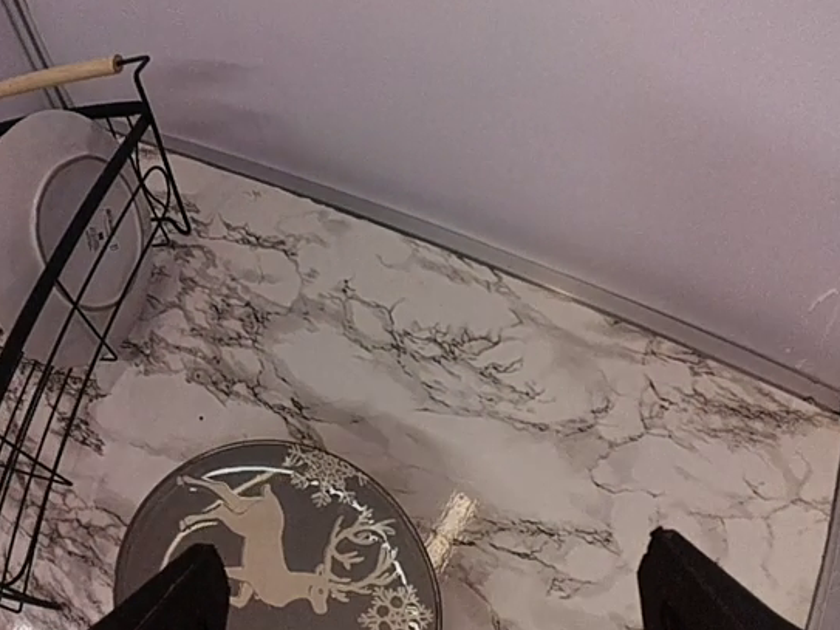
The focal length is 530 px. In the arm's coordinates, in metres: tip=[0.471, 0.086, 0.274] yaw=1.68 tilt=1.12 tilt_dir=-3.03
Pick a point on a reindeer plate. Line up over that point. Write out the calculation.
Reindeer plate: pixel (334, 595)
Going straight down, the gripper lands at: (437, 627)
Error right in the picture ≈ -0.062 m
Error up in the picture ≈ 0.020 m
Picture right, in the arm's axes = (cos(yaw), sin(yaw)) = (cos(1.68), sin(1.68)) = (-0.109, 0.994)
Picture up, in the arm's axes = (-sin(yaw), cos(yaw)) = (-0.994, -0.109)
Move = error right × picture right + error up × picture up = -0.062 × (-0.109, 0.994) + 0.020 × (-0.994, -0.109) = (-0.013, -0.064) m
Target = tip + move = (0.471, 0.086) + (-0.013, -0.064) = (0.458, 0.022) m
Distance to move = √((-0.013)² + (-0.064)²) = 0.065 m
Lined up already (within 0.02 m)? 0.065 ≥ 0.02, so no
